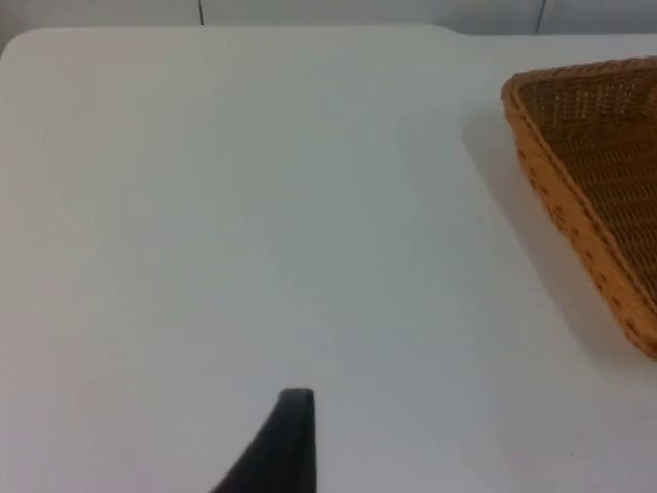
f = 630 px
<question>Taking depth into account, what's the distance between the basket near (575, 241) and the surface at (268, 269), in cm? Tell me briefly.</question>
<answer>Measured in 3D, the distance from the basket near (575, 241) to the surface at (268, 269) is 25.1 centimetres.</answer>
<question>Depth estimate for the basket near (575, 241), please. In cm, please. Tell me briefly.</question>
<answer>The depth of the basket near (575, 241) is 51.6 centimetres.</answer>
<question>depth of the surface at (517, 252)
In cm, please. Tell me briefly.</question>
<answer>Seen from the camera, the surface at (517, 252) lies at a depth of 52.4 centimetres.</answer>
